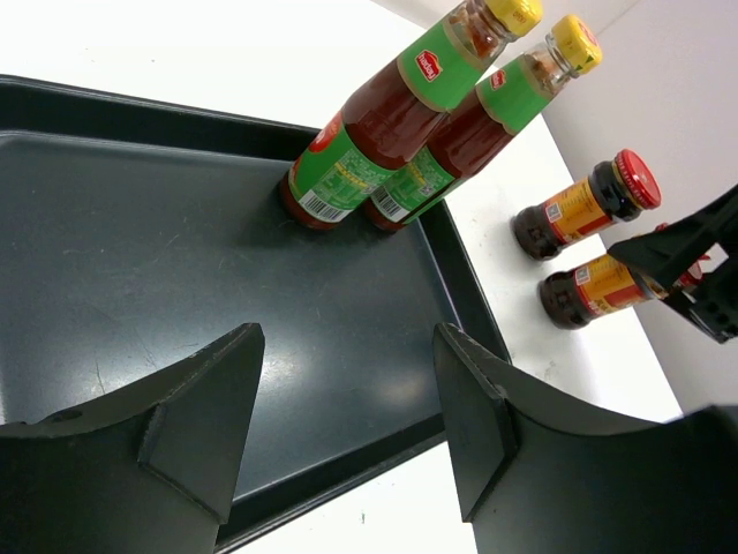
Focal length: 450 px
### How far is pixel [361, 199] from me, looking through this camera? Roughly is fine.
Measured from the camera, pixel [361, 199] is 299mm away.

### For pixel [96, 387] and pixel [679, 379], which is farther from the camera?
Between pixel [96, 387] and pixel [679, 379], the more distant from the lens is pixel [679, 379].

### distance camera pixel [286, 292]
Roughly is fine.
Relative to the camera, pixel [286, 292] sits at a depth of 291mm.

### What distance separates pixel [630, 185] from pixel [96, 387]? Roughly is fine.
Measured in 3D, the distance from pixel [630, 185] to pixel [96, 387] is 452mm.

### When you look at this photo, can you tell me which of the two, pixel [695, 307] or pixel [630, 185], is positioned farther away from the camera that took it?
Ranking pixel [695, 307] and pixel [630, 185] by depth, the farther comes out as pixel [630, 185].

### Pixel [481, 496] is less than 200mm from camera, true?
Yes

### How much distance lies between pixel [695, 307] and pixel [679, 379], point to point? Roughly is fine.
The distance from pixel [695, 307] to pixel [679, 379] is 387mm.

